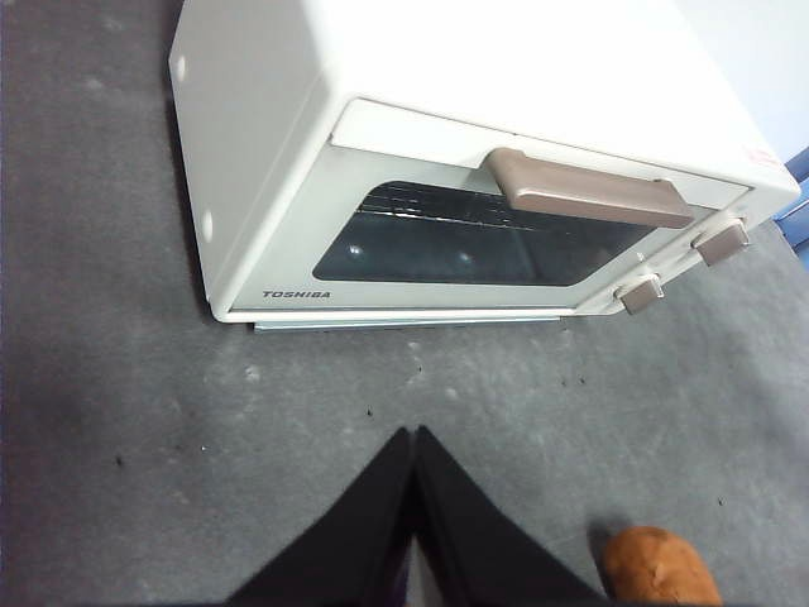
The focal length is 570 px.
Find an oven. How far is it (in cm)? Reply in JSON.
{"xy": [480, 166], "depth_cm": 26.0}
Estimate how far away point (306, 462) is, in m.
0.337
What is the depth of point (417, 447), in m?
0.109
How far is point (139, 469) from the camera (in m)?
0.290
